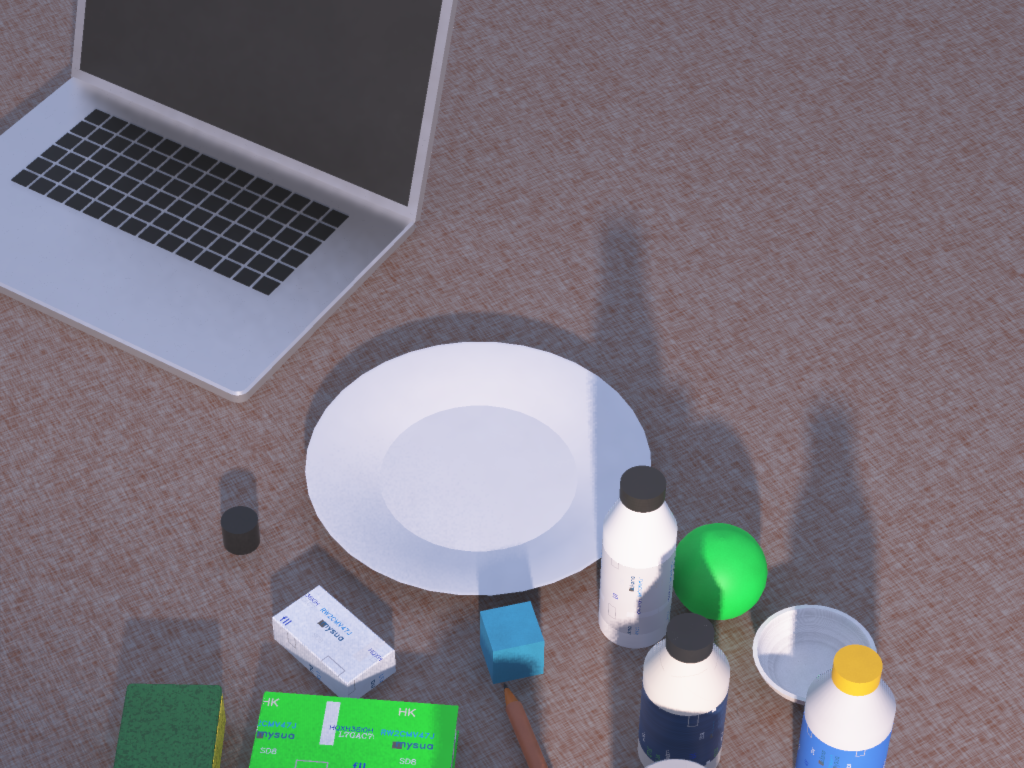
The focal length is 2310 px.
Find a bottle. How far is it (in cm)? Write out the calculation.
Position in the image: (637, 561)
Edge pixels: (601, 554), (674, 559)
Apparent size = √((674 - 601)² + (559 - 554)²) = 73 px
Real size ≈ 4.8 cm
Distance = focal length × real size / apparent size = 2310 × 4.8 / 73 = 151.9 cm
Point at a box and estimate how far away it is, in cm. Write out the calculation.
Position in the image: (334, 644)
Edge pixels: (290, 605), (378, 683)
Apparent size = √((378 - 290)² + (683 - 605)²) = 118 px
Real size ≈ 8.3 cm
Distance = focal length × real size / apparent size = 2310 × 8.3 / 118 = 162.5 cm
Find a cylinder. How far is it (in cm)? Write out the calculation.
Position in the image: (240, 530)
Edge pixels: (237, 506), (243, 554)
Apparent size = √((243 - 237)² + (554 - 506)²) = 48 px
Real size ≈ 3.4 cm
Distance = focal length × real size / apparent size = 2310 × 3.4 / 48 = 163.6 cm
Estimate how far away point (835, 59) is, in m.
2.057
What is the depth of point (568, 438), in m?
1.720
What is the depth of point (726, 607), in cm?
156.9
